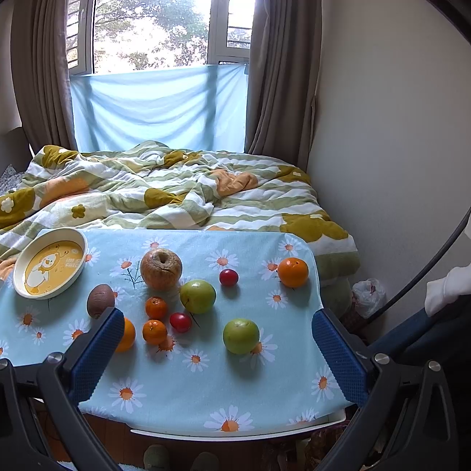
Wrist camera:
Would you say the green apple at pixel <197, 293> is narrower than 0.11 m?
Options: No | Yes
Yes

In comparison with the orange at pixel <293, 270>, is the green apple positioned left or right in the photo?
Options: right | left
left

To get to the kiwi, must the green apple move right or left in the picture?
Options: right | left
left

